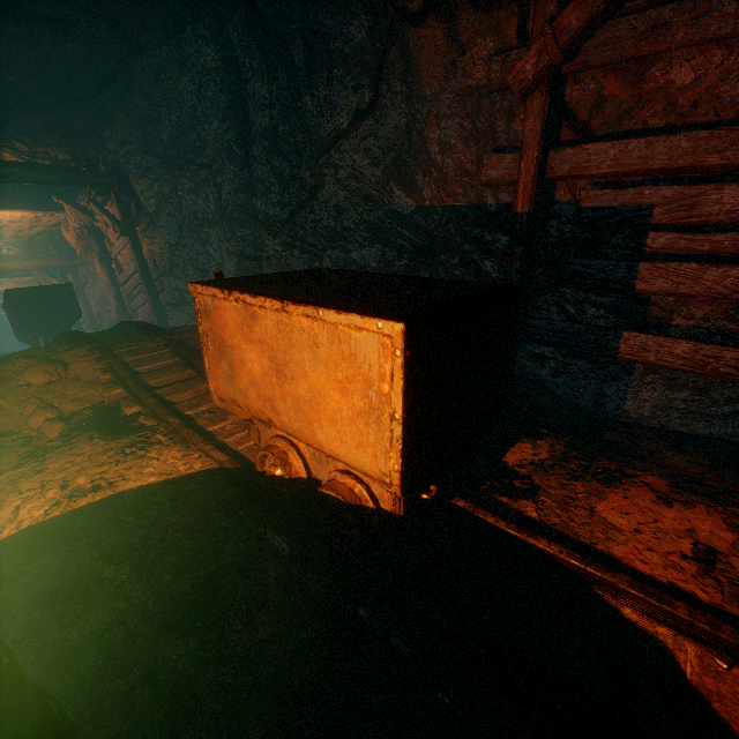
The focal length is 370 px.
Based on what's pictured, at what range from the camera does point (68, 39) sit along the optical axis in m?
5.47

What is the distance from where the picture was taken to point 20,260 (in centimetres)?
1159

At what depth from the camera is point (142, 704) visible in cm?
153

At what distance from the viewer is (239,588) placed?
6.52ft

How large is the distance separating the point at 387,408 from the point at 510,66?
3.15 m

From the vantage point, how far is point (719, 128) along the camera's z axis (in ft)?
7.50

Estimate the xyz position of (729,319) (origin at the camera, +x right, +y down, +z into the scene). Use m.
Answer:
(2.99, -0.42, 3.07)

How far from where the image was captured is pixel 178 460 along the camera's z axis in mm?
2824

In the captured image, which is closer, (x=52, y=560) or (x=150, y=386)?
(x=52, y=560)

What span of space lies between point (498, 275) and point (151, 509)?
3.77 metres

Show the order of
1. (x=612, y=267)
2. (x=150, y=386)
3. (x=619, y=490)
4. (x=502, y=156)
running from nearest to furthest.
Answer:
(x=619, y=490), (x=612, y=267), (x=502, y=156), (x=150, y=386)

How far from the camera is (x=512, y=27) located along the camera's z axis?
113 inches

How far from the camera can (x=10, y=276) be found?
13336 millimetres

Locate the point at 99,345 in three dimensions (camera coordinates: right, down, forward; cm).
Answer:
(-313, -28, 429)

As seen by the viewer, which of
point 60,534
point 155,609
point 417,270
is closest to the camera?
point 155,609

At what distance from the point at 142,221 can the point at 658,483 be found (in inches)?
410

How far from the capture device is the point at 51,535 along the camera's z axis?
2186 millimetres

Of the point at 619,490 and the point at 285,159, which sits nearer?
the point at 619,490

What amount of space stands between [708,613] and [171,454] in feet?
11.0

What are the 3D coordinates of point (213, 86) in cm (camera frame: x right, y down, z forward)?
(-252, -457, 596)

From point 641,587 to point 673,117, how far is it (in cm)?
312

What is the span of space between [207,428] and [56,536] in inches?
51.8
